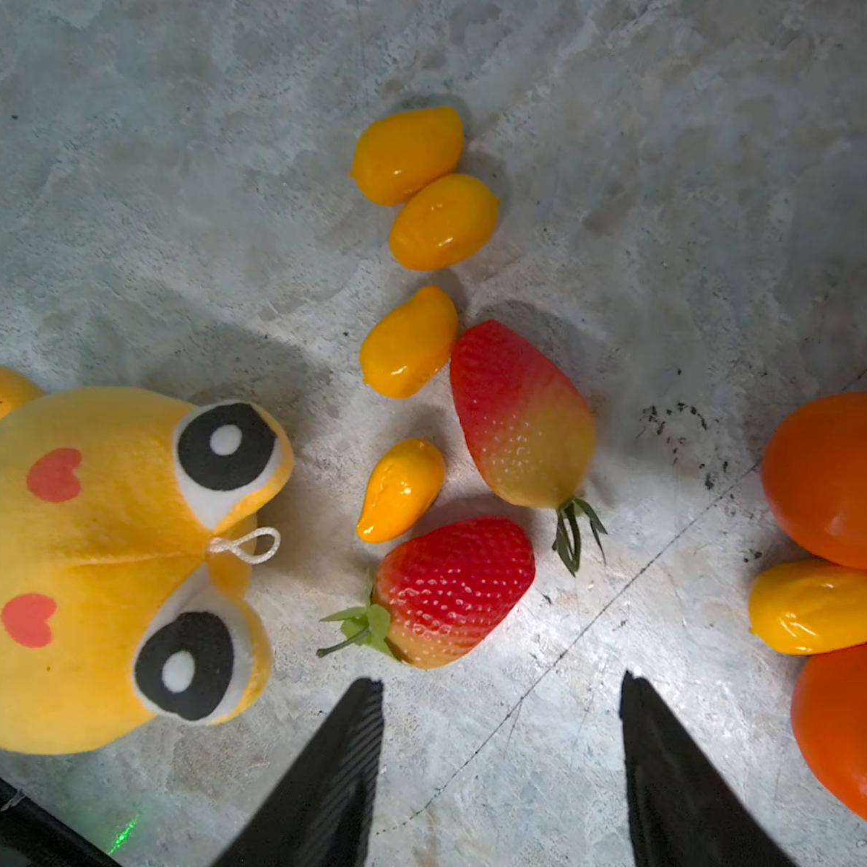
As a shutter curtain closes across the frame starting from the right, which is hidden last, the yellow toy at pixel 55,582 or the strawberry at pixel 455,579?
the yellow toy
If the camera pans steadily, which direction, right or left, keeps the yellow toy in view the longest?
left
